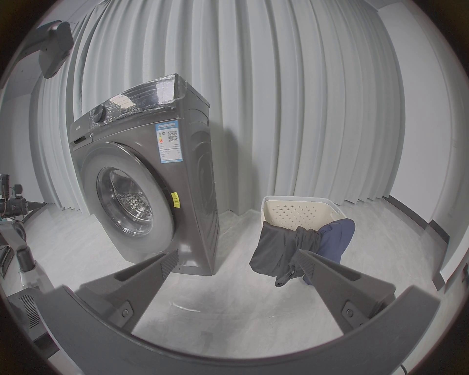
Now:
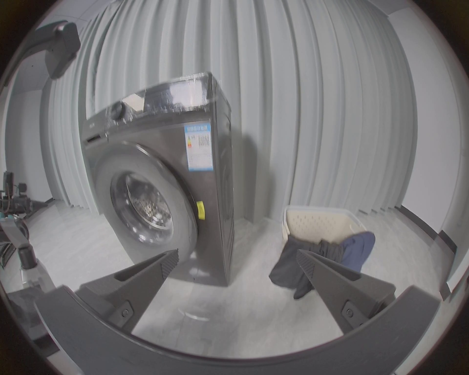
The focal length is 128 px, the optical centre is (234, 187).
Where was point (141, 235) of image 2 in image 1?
[125, 227]
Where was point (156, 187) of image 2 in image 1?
[136, 181]
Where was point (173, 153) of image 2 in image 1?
[147, 149]
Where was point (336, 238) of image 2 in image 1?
[317, 226]
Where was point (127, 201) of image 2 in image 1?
[112, 196]
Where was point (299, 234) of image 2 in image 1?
[279, 222]
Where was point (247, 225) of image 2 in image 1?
[233, 217]
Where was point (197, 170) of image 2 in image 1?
[169, 163]
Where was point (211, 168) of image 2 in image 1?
[181, 161]
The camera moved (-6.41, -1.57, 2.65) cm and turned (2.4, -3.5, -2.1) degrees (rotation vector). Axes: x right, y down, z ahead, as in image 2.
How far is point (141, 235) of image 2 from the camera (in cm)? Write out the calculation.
In image 1: (125, 227)
Lens distortion: too large to triangulate
Estimated depth ~ 44.9 cm
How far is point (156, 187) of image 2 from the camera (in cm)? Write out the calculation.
In image 1: (136, 181)
Lens distortion: too large to triangulate
Estimated depth ~ 32.2 cm
